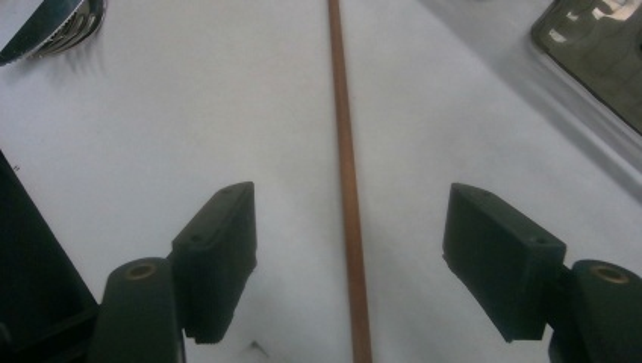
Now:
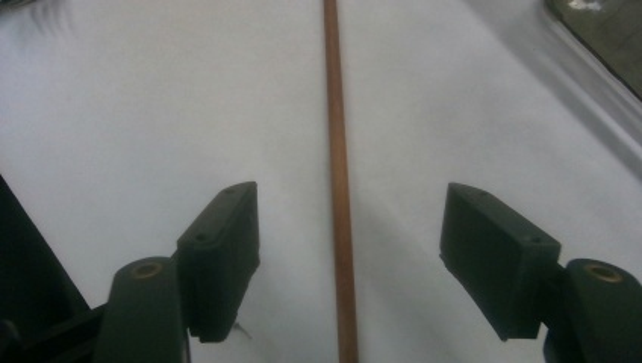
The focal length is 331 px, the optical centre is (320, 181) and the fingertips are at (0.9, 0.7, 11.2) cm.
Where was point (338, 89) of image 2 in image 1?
[346, 118]
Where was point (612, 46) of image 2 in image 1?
[595, 74]
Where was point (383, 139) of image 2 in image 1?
[389, 163]
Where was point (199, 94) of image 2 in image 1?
[217, 124]
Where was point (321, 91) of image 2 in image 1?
[330, 120]
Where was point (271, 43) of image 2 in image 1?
[284, 78]
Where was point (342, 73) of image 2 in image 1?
[350, 103]
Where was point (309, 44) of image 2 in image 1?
[319, 78]
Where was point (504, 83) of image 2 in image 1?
[500, 110]
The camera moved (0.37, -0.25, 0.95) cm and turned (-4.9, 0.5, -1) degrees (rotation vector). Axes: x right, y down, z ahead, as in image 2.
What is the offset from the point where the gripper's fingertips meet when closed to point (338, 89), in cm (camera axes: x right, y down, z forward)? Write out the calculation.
Match in image 1: (346, 118)
Lens distortion: small
Without the rotation = (346, 118) rotated by (4.9, -0.5, 1) degrees = (345, 89)
Parallax in x = 345 - 338 = 7 px, too small to triangulate
Depth ≈ 15.0 cm
Right of the camera = (x - centre x) · depth / focal length = (338 - 320) · 15.0 / 331 = 0.8 cm
Down from the camera = (y - centre y) · depth / focal length = (89 - 181) · 15.0 / 331 = -4.2 cm
From the fingertips = (right, down, depth) - fingertips = (0.8, -4.2, 15.0) - (0.9, 0.7, 11.2) = (-0.1, -4.9, 3.8) cm
Between the fingers? no
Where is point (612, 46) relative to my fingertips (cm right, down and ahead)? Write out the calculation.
Match in image 1: (595, 74)
Lens distortion: small
Without the rotation = (595, 74) rotated by (4.9, -0.5, 1) degrees = (601, 48)
Parallax in x = 601 - 612 = -11 px
Pixels from centre = 601 - 320 = 281 px
Depth = (focal length · move right - pixels from centre · move ahead) / parallax = (331 · 0.37 - 281 · 0.95) / (-11) = (122.47 - 266.95) / (-11) = -144.48 / (-11) = 13.1 cm
Right of the camera ≈ 11.7 cm
Down from the camera ≈ -5.5 cm
From the fingertips = (right, down, depth) - fingertips = (11.7, -5.5, 13.1) - (0.9, 0.7, 11.2) = (10.8, -6.2, 1.9) cm
Between the fingers? no
